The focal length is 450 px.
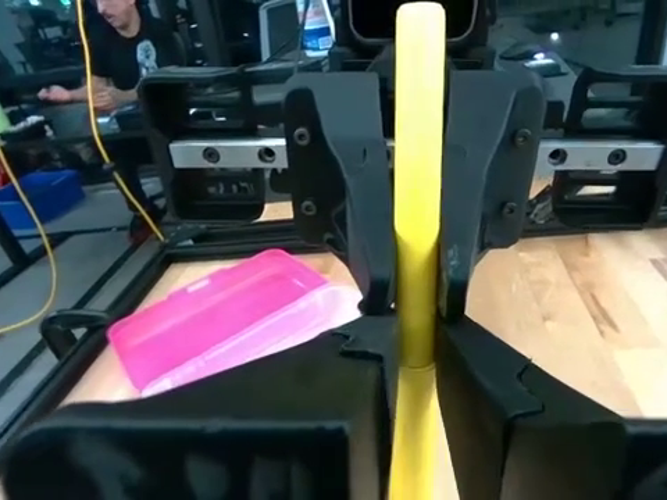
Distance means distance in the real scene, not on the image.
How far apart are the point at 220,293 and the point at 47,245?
8.092ft

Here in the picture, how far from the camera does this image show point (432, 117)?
10.4 centimetres

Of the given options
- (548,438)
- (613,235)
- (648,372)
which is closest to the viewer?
(548,438)

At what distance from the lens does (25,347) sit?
6.233 feet

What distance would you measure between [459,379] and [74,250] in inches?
116.20

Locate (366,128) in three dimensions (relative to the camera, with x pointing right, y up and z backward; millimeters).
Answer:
(10, 37, -137)

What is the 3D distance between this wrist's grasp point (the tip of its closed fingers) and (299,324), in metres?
0.36

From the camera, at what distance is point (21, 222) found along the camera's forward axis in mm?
2741

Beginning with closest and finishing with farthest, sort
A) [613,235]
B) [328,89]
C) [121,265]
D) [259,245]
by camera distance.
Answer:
[328,89]
[613,235]
[259,245]
[121,265]

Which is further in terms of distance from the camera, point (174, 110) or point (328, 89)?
point (174, 110)

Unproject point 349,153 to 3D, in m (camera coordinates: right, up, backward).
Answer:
(0.005, 0.028, -0.133)

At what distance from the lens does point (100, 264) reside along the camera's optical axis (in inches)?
95.49

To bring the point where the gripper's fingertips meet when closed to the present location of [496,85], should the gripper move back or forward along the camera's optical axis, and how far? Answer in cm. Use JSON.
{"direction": "forward", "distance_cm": 3.1}

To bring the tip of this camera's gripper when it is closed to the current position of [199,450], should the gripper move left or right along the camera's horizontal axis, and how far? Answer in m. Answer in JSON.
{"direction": "left", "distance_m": 0.029}

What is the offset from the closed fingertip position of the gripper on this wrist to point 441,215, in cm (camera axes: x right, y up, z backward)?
(0.8, 2.9, -0.2)

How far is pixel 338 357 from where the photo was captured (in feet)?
0.24

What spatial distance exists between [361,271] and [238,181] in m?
0.09

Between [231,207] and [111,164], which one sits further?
[111,164]

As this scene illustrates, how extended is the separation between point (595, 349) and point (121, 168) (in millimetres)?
1838

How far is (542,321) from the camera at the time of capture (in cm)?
43.3

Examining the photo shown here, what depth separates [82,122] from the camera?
183.0cm

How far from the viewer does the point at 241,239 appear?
660mm

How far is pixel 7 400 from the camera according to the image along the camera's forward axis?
1.64m

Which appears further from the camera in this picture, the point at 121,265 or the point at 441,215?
the point at 121,265

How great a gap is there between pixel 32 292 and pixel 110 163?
0.98m

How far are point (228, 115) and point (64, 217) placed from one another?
331.8 centimetres

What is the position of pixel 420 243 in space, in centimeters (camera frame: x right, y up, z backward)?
(2.1, 0.2, -10.7)
